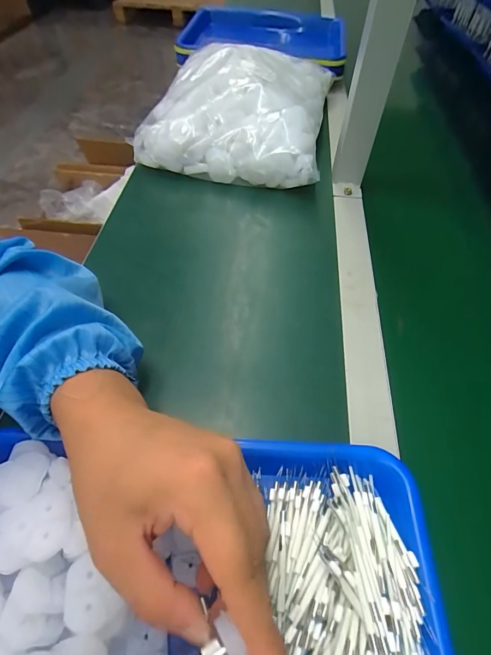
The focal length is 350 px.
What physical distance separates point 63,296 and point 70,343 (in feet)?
0.147

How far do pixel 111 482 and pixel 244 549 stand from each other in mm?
76

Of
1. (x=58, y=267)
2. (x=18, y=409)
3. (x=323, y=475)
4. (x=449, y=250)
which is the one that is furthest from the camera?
(x=449, y=250)

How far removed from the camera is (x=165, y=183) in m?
0.498

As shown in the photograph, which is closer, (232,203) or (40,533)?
(40,533)

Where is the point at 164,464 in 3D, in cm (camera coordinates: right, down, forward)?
(-4.0, 6.8, 17.3)

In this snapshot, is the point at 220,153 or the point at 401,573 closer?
the point at 401,573

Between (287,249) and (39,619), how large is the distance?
390 millimetres

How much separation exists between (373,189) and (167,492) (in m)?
0.536

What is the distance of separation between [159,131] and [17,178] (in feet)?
4.451

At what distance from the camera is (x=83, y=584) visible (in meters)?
0.201

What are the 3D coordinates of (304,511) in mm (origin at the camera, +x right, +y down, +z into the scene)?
(41, 126, 241)

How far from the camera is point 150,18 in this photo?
6.698 feet

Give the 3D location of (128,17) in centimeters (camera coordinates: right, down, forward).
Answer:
(-71.4, -188.9, 213.9)

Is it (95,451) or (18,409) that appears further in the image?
(18,409)

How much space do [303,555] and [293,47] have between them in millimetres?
959

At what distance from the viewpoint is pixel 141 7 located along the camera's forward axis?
206.7 centimetres

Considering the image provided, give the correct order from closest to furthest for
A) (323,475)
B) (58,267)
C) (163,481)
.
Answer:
1. (163,481)
2. (323,475)
3. (58,267)

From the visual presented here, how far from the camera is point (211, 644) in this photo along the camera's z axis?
160 millimetres

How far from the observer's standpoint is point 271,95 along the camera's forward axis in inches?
19.15

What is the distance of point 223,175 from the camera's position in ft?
1.606

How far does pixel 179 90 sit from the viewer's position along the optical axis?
52.5 centimetres

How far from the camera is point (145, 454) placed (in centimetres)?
18.2
